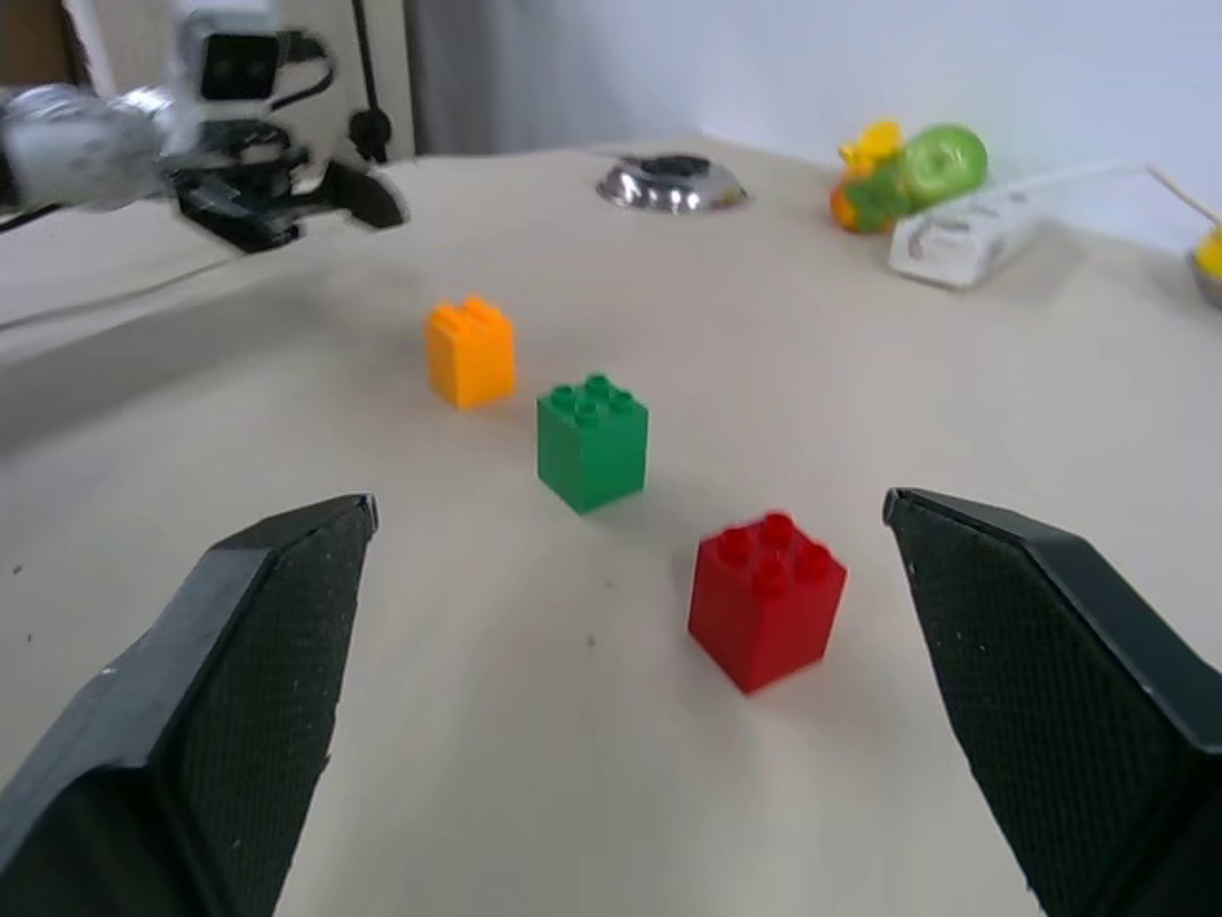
the red cube physical width = 50 mm
lens-to-red cube distance = 215 mm
